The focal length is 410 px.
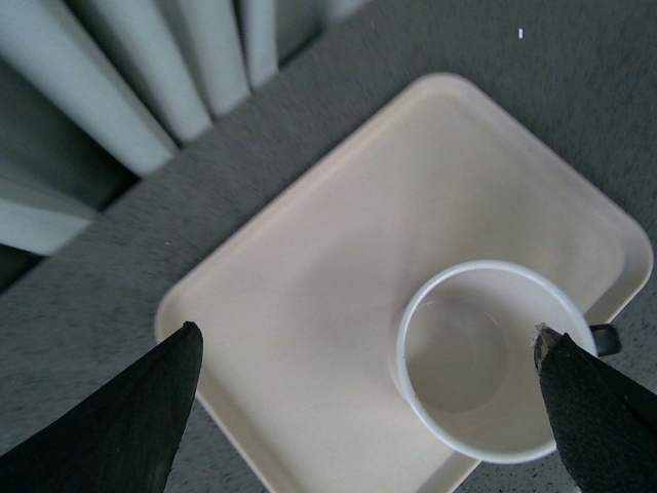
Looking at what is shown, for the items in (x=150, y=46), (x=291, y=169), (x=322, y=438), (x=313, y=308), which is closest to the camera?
(x=150, y=46)

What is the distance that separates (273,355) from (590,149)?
289mm

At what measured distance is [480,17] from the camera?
359 mm

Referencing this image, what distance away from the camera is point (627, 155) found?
0.31 meters

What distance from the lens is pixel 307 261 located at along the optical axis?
0.988 ft

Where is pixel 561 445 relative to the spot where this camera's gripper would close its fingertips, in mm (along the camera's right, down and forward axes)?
(44, 22, -10)

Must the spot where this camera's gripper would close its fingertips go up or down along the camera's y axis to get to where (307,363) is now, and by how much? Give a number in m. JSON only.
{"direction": "down", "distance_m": 0.054}

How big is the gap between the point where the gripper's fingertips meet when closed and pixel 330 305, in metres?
0.19

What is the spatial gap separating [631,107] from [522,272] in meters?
0.22

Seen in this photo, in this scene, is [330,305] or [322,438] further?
[330,305]

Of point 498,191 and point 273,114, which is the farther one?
point 273,114

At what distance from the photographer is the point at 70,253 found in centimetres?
31.1

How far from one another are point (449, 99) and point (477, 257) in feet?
0.45

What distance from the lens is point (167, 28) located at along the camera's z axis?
0.24 m

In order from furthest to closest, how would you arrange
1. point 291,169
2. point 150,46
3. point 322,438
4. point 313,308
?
point 291,169 → point 313,308 → point 322,438 → point 150,46

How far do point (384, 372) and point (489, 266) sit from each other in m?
0.11

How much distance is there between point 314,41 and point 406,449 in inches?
13.42

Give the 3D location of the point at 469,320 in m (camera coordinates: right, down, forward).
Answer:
(0.098, 0.047, 0.282)

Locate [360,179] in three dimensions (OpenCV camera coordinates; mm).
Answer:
(26, -57, 318)

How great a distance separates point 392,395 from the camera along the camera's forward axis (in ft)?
0.89

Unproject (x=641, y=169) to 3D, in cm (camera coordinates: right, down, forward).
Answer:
(24.0, -6.3, 31.1)

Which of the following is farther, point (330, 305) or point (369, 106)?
point (369, 106)

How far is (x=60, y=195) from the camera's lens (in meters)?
0.31

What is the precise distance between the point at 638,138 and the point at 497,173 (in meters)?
0.12

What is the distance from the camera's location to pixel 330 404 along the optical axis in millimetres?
272

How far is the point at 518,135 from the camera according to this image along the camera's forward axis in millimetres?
320

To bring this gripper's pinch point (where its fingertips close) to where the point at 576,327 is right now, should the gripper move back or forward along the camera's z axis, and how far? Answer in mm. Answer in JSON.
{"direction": "forward", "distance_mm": 106}
